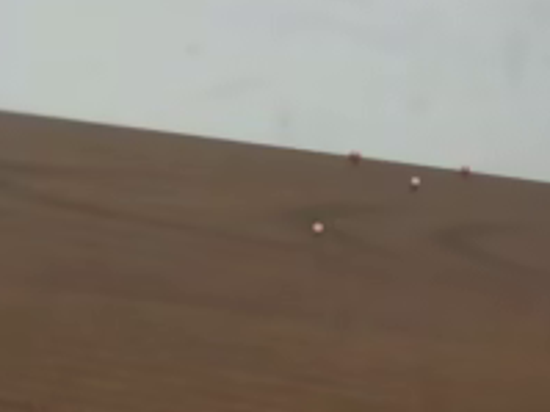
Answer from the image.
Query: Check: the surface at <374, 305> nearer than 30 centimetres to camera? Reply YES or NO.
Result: NO
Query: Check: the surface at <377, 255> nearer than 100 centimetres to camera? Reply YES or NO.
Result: YES
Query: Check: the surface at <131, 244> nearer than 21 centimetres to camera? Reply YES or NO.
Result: NO
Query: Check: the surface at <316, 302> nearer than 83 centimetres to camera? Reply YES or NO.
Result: YES
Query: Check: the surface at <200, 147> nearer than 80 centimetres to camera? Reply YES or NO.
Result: YES
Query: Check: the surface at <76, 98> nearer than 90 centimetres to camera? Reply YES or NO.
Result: YES
